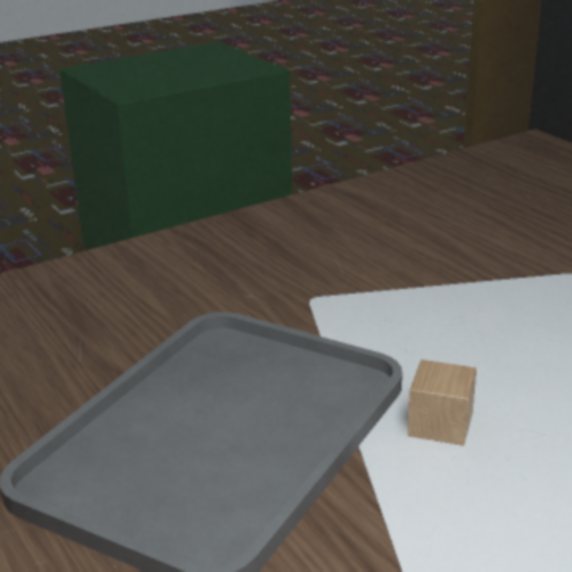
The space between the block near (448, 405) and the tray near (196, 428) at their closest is 0.7 in.
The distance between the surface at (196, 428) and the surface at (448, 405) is 7.6 in.
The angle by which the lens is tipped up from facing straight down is 62 degrees.
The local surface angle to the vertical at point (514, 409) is 90 degrees.
